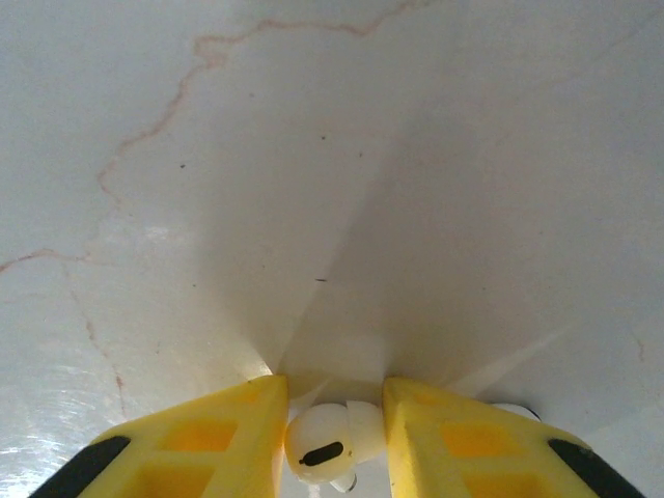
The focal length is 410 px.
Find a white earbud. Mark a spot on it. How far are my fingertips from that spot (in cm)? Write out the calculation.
Where the fingertips would meet: at (335, 394), depth ≈ 9.4 cm
White earbud: at (327, 441), depth ≈ 8.2 cm
Forward = object depth − fingertip depth = 8.2 − 9.4 = -1.2 cm
Right of the fingertips ≈ -0.2 cm
Down from the fingertips ≈ 0.5 cm
Distance = √(forward² + right² + down²) = √((-1.2)² + (-0.2)² + 0.5²) = 1.3 cm
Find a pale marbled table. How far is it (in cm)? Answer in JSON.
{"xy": [311, 156], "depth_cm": 6.2}
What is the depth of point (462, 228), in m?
0.068
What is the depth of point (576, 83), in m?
0.055
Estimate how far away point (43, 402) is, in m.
0.096
